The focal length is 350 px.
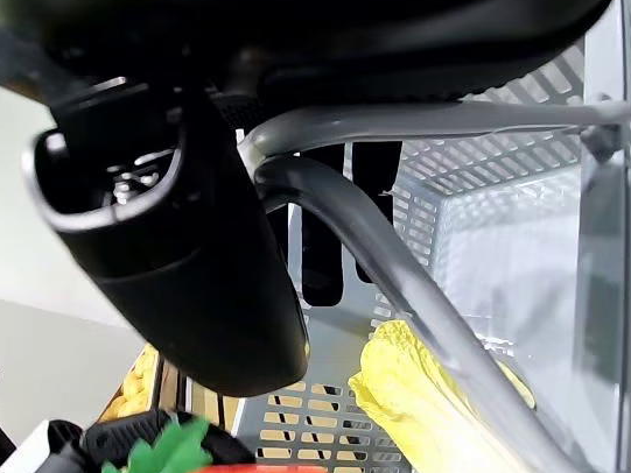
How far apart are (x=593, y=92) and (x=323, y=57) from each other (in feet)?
0.603

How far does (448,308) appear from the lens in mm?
90

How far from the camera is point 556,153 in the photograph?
0.310 meters

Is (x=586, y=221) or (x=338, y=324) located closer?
(x=586, y=221)

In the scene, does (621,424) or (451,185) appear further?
(451,185)

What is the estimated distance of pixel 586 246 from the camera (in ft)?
0.540

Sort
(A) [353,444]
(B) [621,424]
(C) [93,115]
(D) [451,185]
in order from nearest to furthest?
(C) [93,115] < (B) [621,424] < (A) [353,444] < (D) [451,185]

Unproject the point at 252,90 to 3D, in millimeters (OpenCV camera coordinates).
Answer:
(-12, -27, 63)

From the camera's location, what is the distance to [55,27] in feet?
0.154

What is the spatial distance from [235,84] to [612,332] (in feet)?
0.558

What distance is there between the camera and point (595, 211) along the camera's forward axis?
0.537ft

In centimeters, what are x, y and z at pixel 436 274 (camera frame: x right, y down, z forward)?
(13.7, 4.3, 40.9)

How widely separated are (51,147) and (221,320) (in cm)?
4.1

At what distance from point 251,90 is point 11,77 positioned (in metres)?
0.039

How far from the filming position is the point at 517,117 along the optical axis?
0.111 m

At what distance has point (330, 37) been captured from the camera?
2.20 inches

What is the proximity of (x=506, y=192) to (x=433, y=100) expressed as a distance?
33.4 cm

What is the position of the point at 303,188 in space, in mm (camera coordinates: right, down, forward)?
(-3, -11, 82)

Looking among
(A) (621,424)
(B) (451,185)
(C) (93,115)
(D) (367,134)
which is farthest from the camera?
(B) (451,185)

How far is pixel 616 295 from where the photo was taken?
0.150 meters

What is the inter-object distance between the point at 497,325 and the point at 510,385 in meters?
0.268

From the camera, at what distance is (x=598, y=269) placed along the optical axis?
15.9cm

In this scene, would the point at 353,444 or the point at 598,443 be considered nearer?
the point at 598,443
